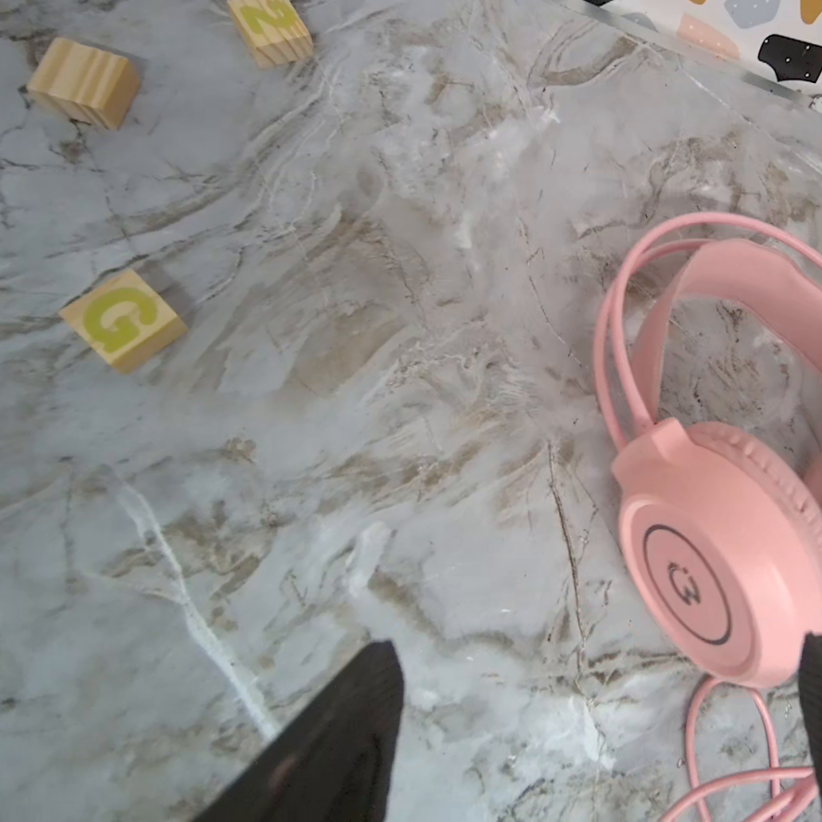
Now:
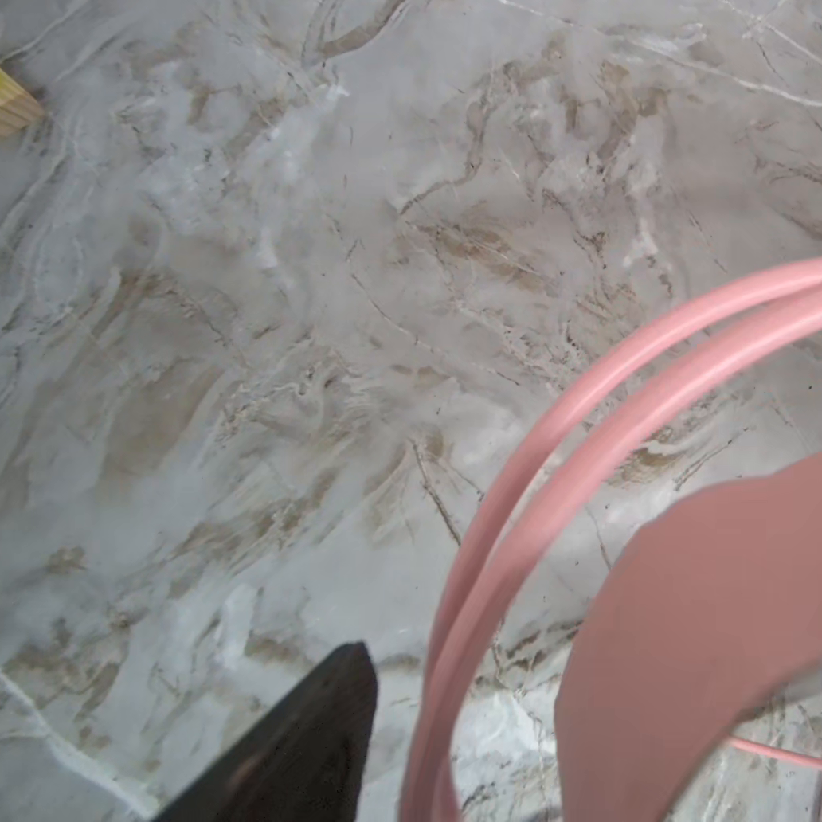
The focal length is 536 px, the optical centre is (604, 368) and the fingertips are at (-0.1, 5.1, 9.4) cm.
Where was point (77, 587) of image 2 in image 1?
[242, 476]
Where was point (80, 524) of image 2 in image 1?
[257, 421]
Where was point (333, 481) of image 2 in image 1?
[475, 454]
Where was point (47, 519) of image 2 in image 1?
[231, 407]
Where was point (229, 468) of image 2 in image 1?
[392, 413]
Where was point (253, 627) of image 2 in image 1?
[380, 564]
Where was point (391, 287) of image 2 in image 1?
[558, 299]
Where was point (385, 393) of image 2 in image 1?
[535, 391]
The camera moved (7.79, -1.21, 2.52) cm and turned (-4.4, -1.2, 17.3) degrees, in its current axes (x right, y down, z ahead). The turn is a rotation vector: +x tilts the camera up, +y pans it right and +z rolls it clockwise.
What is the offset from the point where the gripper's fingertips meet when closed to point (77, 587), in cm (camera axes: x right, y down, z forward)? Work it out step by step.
In image 1: (242, 476)
Lens distortion: small
With the camera's turn undone = (242, 476) rotated by (4.4, 1.2, -17.3) degrees = (305, 530)
Shift in x = 305 - 77 = 228 px
Pixels from centre = 305 - 604 = -299 px
Depth = (focal length * move right - pixels from centre * move ahead) / shift = (536 * 7.79 - (-299) * 2.52) / 228 = (4175.44 - (-753.48)) / 228 = 4928.92 / 228 = 21.6 cm
Right of the camera ≈ -21.3 cm
Down from the camera ≈ 8.2 cm
From the fingertips = (right, down, depth) - fingertips = (-21.3, 8.2, 21.6) - (-0.1, 5.1, 9.4) = (-21.2, 3.1, 12.2) cm
Would closing now pinch that exact spot? no
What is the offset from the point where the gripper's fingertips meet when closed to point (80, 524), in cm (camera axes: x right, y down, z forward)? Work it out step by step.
In image 1: (257, 421)
Lens distortion: small
With the camera's turn undone = (257, 421) rotated by (4.4, 1.2, -17.3) degrees = (301, 476)
Shift in x = 301 - 80 = 221 px
Pixels from centre = 301 - 604 = -303 px
Depth = (focal length * move right - pixels from centre * move ahead) / shift = (536 * 7.79 - (-303) * 2.52) / 221 = (4175.44 - (-763.56)) / 221 = 4939 / 221 = 22.3 cm
Right of the camera ≈ -21.8 cm
Down from the camera ≈ 6.0 cm
From the fingertips = (right, down, depth) - fingertips = (-21.8, 6.0, 22.3) - (-0.1, 5.1, 9.4) = (-21.7, 0.9, 12.9) cm
Would closing now pinch that exact spot? no
